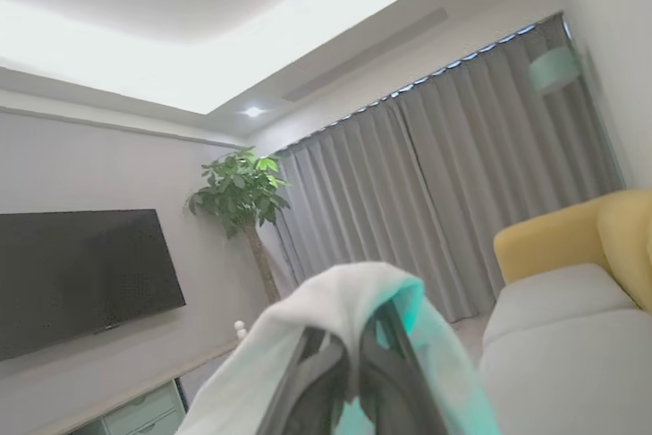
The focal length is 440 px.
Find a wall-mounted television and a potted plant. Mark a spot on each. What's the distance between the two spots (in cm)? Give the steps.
Wall-mounted television: pixel (69, 270), depth ≈ 243.4 cm
Potted plant: pixel (240, 199), depth ≈ 356.4 cm
Difference in the image plane ≈ 86.7 cm
Depth difference = 356.4 - 243.4 = 113.0 cm
Straight-line distance = sqrt(difference in the image plane^2 + depth difference^2) = sqrt(86.7^2 + 113.0^2) = 142.4 cm
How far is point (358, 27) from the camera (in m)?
3.21
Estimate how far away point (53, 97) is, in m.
2.72
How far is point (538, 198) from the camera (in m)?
3.47
